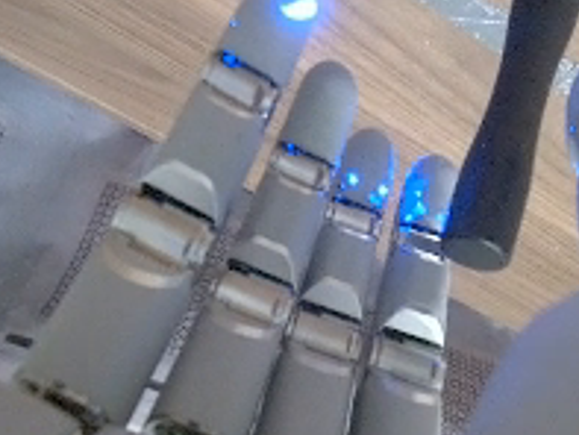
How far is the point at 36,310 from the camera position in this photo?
0.421 m

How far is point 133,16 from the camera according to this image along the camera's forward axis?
35.8 centimetres

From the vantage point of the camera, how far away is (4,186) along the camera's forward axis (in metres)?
0.459

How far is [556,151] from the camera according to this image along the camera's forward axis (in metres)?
0.305

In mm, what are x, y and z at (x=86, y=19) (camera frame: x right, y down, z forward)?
(-105, -94, 376)

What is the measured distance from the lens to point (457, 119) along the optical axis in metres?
0.318

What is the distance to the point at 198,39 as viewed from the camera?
35.0 centimetres

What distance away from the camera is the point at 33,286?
43.0 cm

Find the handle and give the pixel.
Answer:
(509,98)

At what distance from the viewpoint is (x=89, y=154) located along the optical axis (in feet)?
1.569
